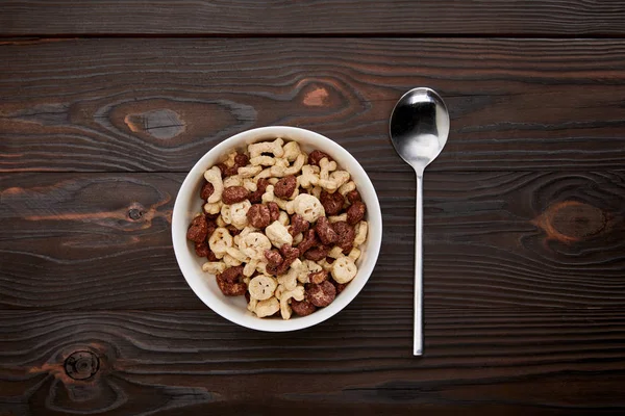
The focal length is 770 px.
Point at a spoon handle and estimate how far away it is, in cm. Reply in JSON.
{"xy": [419, 270], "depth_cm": 56.3}
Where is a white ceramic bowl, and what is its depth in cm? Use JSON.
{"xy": [195, 205], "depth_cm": 54.3}
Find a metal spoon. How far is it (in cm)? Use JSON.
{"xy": [419, 153], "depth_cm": 56.9}
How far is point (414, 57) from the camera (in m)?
0.584
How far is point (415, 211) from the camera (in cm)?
57.3
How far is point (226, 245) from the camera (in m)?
0.528
